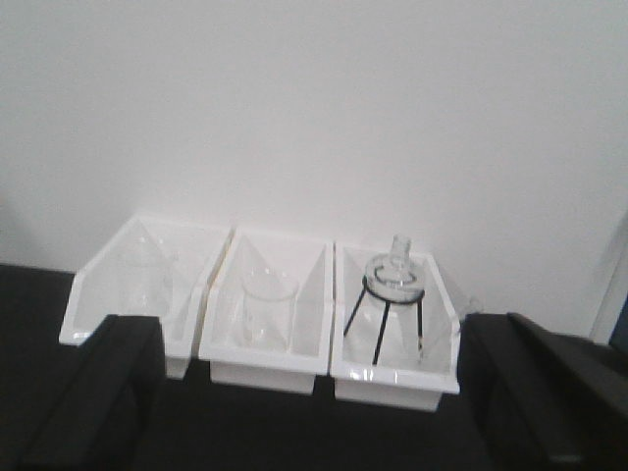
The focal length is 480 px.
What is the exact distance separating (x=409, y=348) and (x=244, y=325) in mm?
225

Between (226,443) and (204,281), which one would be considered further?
(204,281)

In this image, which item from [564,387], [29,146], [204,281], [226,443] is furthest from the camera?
[29,146]

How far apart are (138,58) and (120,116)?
0.09 metres

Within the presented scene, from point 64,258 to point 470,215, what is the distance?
64.9 centimetres

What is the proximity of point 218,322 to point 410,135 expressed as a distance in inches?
14.51

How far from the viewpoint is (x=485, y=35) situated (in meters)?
0.64

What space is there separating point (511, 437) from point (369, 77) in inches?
24.56

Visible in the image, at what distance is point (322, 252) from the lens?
75.4cm

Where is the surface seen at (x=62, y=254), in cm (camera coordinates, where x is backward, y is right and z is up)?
(-79.0, -40.7, -5.7)

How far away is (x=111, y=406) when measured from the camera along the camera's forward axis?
0.08 meters

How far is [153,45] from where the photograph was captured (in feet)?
2.17

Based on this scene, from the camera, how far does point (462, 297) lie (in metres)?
0.80

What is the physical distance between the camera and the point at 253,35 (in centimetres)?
65.0

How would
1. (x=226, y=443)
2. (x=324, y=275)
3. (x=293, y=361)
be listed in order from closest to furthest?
(x=226, y=443) → (x=293, y=361) → (x=324, y=275)

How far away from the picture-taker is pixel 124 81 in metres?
0.68

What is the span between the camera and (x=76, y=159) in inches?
28.73

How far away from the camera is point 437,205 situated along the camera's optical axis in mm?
736

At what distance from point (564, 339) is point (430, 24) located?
54.8 centimetres

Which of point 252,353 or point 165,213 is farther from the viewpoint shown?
point 165,213

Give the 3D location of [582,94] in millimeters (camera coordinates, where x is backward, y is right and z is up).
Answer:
(-666, 365, 171)

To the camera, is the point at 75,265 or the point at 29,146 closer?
the point at 29,146

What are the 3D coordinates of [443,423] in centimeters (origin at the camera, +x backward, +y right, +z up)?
(-59.3, 15.6, -24.8)
